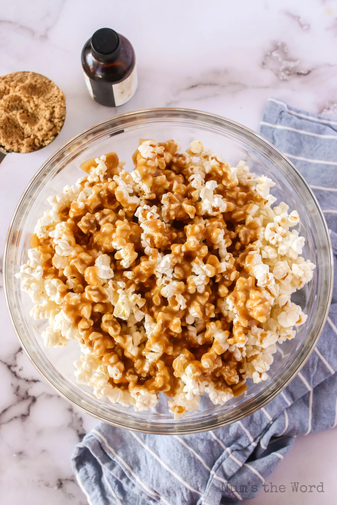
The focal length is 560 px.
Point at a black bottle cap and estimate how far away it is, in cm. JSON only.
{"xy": [105, 44], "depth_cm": 43.9}
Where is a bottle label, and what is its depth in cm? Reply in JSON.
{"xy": [125, 89], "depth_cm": 48.6}
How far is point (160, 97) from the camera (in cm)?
52.4
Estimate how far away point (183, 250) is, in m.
0.394
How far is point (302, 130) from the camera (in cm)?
51.2
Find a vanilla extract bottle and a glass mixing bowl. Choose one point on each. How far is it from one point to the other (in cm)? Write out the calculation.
Vanilla extract bottle: pixel (109, 68), depth ≈ 46.5 cm
Glass mixing bowl: pixel (125, 146), depth ≈ 49.9 cm
Difference in the image plane ≈ 6.0 cm
Depth difference = 49.9 − 46.5 = 3.4 cm
Total distance = √(difference in the image plane² + depth difference²) = √(6.0² + 3.4²) = 6.9 cm
